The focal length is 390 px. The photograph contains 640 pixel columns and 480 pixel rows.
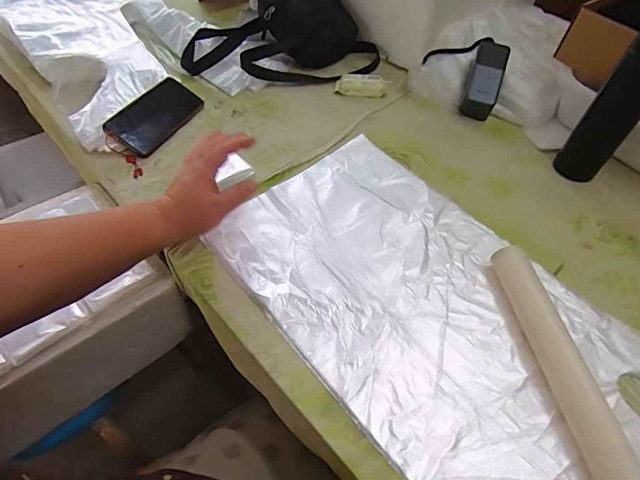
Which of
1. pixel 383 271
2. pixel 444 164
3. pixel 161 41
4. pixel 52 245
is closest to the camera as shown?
pixel 52 245

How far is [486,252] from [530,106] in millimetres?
342

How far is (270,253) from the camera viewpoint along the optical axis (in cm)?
49.2

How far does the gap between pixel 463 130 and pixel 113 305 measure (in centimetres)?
60.4

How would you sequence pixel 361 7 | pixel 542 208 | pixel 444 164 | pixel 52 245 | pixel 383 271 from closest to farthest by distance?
pixel 52 245 < pixel 383 271 < pixel 542 208 < pixel 444 164 < pixel 361 7

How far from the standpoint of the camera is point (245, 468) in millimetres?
427

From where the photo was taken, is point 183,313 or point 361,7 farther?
point 361,7

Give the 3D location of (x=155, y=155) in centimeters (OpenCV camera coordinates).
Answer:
(-25.9, -13.2, 61.2)

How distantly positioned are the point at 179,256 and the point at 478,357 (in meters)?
0.373

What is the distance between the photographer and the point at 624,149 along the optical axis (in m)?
0.587

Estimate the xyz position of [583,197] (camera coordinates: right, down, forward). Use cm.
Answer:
(39.7, -6.4, 58.1)

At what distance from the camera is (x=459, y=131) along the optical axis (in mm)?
666

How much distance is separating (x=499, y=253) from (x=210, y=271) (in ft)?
1.163

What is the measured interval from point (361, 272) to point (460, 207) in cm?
18.7

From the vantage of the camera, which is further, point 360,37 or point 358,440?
point 360,37

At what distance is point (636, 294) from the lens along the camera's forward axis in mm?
471

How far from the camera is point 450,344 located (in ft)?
1.391

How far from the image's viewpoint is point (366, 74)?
2.409 ft

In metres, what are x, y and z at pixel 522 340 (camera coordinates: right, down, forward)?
(0.224, 0.112, 0.429)

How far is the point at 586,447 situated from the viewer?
363 mm

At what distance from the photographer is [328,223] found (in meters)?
0.529

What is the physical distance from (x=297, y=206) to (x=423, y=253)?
0.595 feet
